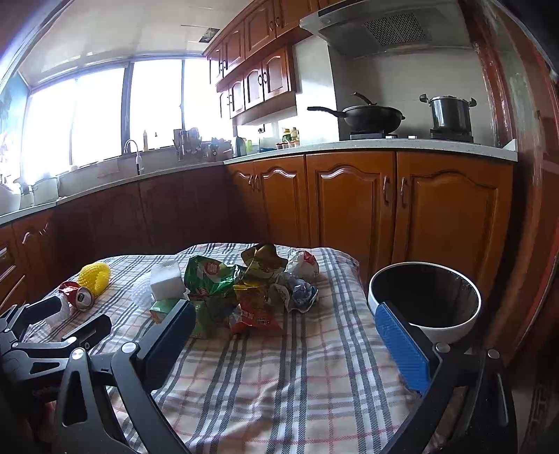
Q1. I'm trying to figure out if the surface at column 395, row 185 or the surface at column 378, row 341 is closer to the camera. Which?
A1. the surface at column 378, row 341

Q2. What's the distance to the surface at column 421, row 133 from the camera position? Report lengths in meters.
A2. 0.967 m

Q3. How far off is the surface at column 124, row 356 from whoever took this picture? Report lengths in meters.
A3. 0.053 m

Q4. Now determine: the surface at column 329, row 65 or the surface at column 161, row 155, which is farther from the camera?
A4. the surface at column 161, row 155

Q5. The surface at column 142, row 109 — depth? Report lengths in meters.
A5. 1.574 m

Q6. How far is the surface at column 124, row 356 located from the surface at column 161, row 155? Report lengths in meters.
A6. 2.139 m

